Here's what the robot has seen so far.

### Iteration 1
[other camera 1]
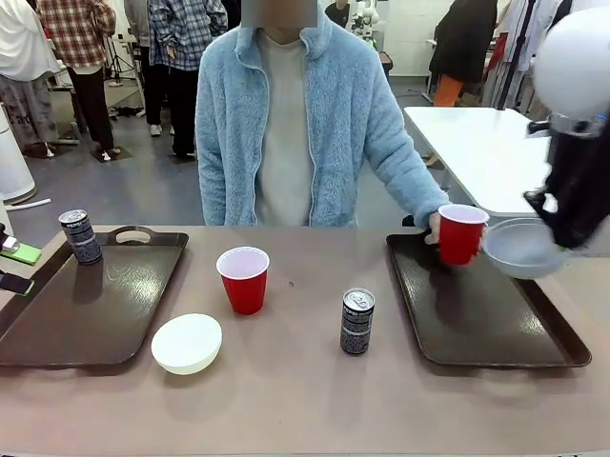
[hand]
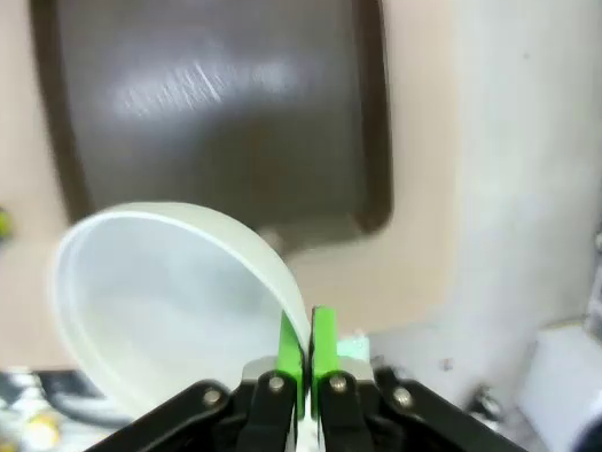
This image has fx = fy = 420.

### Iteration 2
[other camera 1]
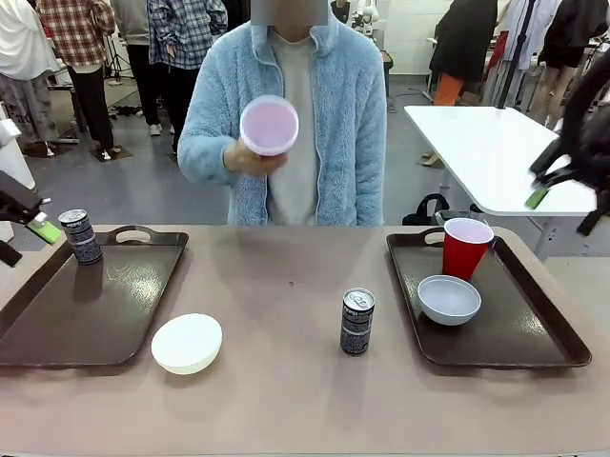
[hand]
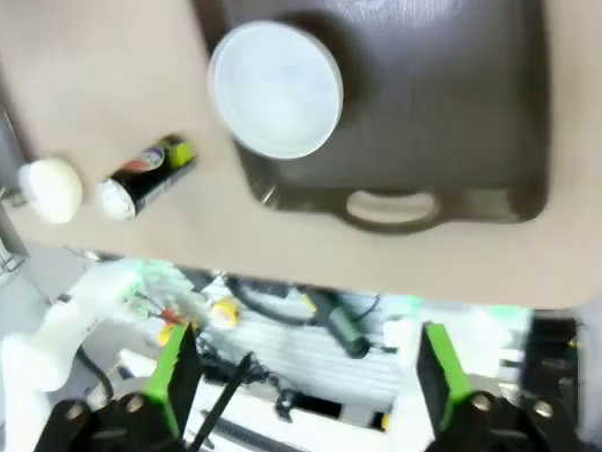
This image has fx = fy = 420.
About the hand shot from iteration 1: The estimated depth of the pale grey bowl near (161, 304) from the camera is 6.7 in.
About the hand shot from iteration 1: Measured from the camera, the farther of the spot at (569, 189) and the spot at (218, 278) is the spot at (569, 189).
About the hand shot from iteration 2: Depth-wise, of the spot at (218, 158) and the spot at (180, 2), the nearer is the spot at (180, 2).
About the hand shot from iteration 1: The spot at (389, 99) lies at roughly 13.0 in from the camera.
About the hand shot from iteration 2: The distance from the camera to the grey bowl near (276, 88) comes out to 12.9 in.
